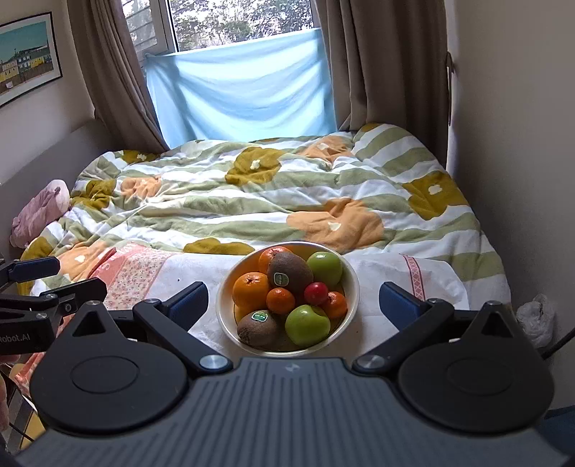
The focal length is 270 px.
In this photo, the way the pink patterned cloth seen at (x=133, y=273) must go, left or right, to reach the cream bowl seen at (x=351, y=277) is right.
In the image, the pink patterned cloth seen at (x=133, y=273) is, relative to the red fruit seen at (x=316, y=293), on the left.
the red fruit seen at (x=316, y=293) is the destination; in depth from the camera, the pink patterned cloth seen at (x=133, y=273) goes closer
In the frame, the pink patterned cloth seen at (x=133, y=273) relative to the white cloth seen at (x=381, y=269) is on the left.
